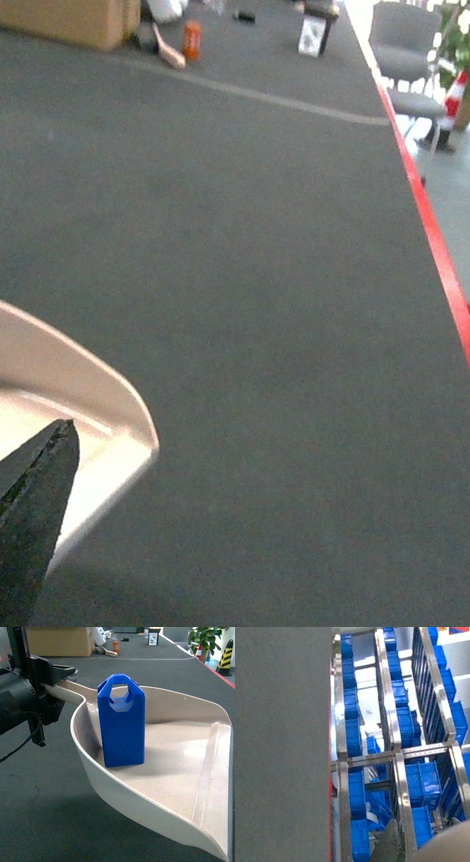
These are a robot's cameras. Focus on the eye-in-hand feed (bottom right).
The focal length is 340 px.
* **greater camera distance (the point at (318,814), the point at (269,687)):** The point at (318,814)
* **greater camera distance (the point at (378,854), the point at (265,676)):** The point at (265,676)
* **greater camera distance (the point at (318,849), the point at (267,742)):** The point at (318,849)
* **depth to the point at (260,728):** 0.505 m
